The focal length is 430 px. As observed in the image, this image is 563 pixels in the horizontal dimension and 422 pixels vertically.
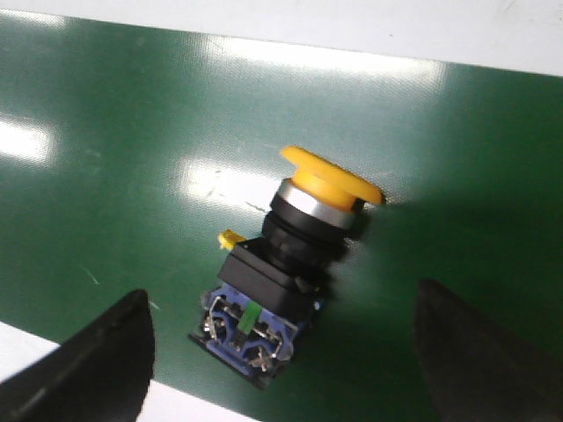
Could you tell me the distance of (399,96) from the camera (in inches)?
6.51

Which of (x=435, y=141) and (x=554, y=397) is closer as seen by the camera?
(x=554, y=397)

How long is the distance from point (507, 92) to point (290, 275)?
10.0 centimetres

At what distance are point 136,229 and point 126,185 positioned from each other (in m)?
0.02

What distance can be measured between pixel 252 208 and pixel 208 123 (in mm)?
42

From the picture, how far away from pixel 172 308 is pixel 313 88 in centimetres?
11.0

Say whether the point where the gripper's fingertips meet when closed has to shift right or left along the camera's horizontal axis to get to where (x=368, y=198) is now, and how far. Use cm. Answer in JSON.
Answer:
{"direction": "right", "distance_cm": 3.0}

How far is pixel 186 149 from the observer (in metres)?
0.19

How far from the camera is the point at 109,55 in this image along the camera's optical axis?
0.665ft

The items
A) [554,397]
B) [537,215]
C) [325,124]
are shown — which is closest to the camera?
[554,397]

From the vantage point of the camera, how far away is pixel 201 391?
0.18 m

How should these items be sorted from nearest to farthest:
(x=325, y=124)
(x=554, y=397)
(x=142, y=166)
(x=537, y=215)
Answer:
(x=554, y=397) → (x=537, y=215) → (x=325, y=124) → (x=142, y=166)

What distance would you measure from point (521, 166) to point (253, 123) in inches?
4.00

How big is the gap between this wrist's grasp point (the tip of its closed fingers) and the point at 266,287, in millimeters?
29

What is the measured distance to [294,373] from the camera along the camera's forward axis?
0.17 metres

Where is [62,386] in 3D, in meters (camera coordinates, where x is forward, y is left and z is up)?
(0.072, 0.036, -0.031)

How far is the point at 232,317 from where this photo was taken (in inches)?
6.07

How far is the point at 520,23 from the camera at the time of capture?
0.534 ft

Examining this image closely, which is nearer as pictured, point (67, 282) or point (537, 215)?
point (537, 215)

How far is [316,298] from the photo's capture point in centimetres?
16.3

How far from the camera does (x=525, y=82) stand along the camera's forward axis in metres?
0.15

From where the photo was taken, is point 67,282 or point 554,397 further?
point 67,282

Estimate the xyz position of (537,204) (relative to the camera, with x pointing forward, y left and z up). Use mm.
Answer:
(151, -90, -1)

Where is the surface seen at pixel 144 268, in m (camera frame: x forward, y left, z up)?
(0.191, 0.059, -0.030)

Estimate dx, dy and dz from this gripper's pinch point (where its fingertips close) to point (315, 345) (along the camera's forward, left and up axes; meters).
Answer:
(0.053, -0.011, -0.024)

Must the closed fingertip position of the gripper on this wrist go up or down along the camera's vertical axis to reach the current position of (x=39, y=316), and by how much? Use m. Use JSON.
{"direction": "down", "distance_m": 0.022}
